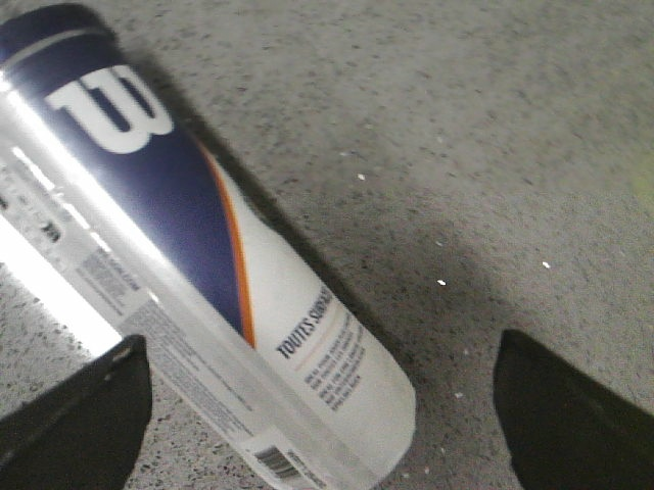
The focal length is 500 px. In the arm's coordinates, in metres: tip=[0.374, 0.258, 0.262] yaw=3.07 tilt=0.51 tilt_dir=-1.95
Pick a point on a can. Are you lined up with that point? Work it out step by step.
Can: at (128, 206)
Where the gripper would land: (302, 345)
Error right in the picture ≈ -0.059 m
Error up in the picture ≈ 0.049 m
Picture right, in the arm's axes = (cos(yaw), sin(yaw)) = (cos(3.07), sin(3.07)) = (-0.997, 0.072)
Picture up, in the arm's axes = (-sin(yaw), cos(yaw)) = (-0.072, -0.997)
Move = error right · picture right + error up · picture up = -0.059 · (-0.997, 0.072) + 0.049 · (-0.072, -0.997) = (0.055, -0.053) m
New position = tip + move = (0.374, 0.258) + (0.055, -0.053) = (0.429, 0.205) m
Distance to move = √(0.055² + (-0.053)²) = 0.076 m
Lined up (within 0.02 m)? 0.076 ≥ 0.02, so no
